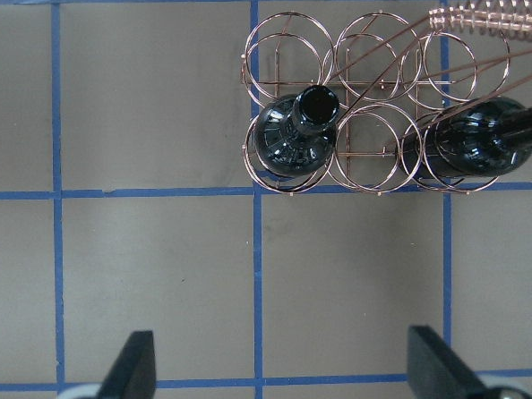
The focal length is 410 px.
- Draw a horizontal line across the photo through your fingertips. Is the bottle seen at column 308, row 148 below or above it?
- Above
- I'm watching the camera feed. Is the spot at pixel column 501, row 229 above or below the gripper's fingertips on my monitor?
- Above
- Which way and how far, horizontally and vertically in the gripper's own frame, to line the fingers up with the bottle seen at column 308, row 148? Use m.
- 0.037 m to the right; 0.071 m up
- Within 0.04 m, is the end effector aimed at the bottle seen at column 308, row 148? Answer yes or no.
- No
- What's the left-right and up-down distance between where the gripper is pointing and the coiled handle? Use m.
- 0.108 m to the right; 0.134 m up
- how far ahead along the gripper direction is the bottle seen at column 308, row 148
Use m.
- 0.184 m
